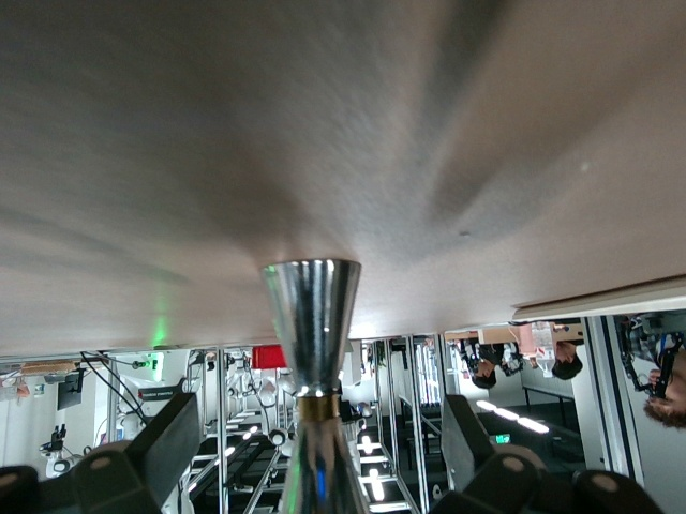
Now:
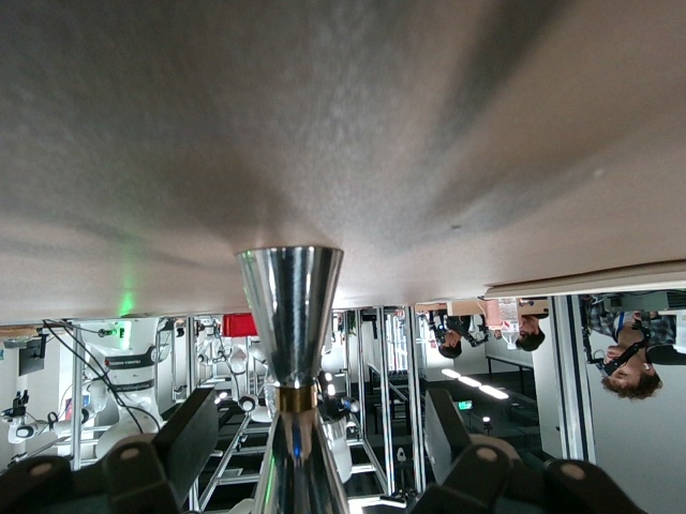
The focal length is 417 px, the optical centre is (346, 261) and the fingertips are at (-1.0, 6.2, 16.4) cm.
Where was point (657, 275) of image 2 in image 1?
[683, 288]
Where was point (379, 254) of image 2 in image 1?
[396, 268]
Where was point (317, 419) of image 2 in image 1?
[339, 429]
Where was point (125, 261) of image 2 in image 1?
[157, 280]
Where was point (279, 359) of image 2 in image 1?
[301, 368]
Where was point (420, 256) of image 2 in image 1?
[437, 270]
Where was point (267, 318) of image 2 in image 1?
[290, 331]
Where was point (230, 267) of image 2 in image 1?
[256, 285]
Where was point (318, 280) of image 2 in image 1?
[337, 291]
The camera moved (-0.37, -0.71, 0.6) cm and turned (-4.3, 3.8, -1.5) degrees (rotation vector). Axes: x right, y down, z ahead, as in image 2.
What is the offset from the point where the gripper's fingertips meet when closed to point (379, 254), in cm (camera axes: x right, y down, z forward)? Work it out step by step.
Match in image 1: (396, 268)
Lens distortion: small
Corrected for the turn = (396, 268) rotated by (4.3, -3.8, 1.5) degrees = (368, 238)
Disparity in y = 238 − 254 = -16 px
Pixels from centre = 238 − 261 = -23 px
Depth = (focal length × move down − pixels from centre × move ahead) / disparity = (417 × (-0.71) − (-23) × 0.6) / (-16) = (-296.07 − (-13.8)) / (-16) = -282.27 / (-16) = 17.6 cm
Right of the camera = (x − centre x) × depth / focal length = (379 − 346) × 17.6 / 417 = 1.4 cm
Down from the camera = (y − centre y) × depth / focal length = (254 − 261) × 17.6 / 417 = -0.3 cm
Offset = (right, down, depth) − fingertips = (1.4, -0.3, 17.6) − (-1.0, 6.2, 16.4) = (2.4, -6.5, 1.2) cm
Would the fingertips close on that exact spot? no
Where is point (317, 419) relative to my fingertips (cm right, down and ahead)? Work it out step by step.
Match in image 1: (339, 429)
Lens distortion: small
Corrected for the turn = (339, 429) rotated by (4.3, -3.8, 1.5) degrees = (308, 394)
Disparity in y = 394 − 419 = -25 px
Pixels from centre = 394 − 261 = 133 px
Depth = (focal length × move down − pixels from centre × move ahead) / disparity = (417 × (-0.71) − 133 × 0.6) / (-25) = (-296.07 − 79.8) / (-25) = -375.87 / (-25) = 15.0 cm
Right of the camera = (x − centre x) × depth / focal length = (317 − 346) × 15.0 / 417 = -1.0 cm
Down from the camera = (y − centre y) × depth / focal length = (419 − 261) × 15.0 / 417 = 5.7 cm
Offset = (right, down, depth) − fingertips = (-1.0, 5.7, 15.0) − (-1.0, 6.2, 16.4) = (0.0, -0.5, -1.4) cm
Would the fingertips close on that exact spot? yes
